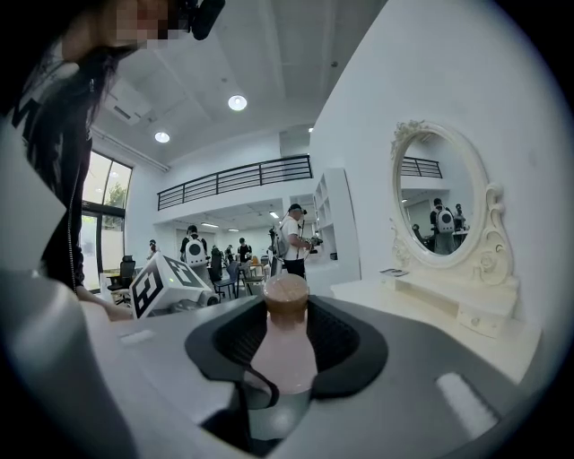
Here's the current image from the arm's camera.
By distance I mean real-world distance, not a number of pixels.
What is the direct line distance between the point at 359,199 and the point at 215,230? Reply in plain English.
The point at 215,230 lies at a distance from the point at 359,199 of about 613.4 centimeters.
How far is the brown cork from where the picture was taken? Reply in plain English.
Looking through the camera, the brown cork is about 9.3 centimeters away.
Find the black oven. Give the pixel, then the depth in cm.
I can't spot any black oven.
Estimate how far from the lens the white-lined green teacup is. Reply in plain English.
I can't find the white-lined green teacup in this picture.
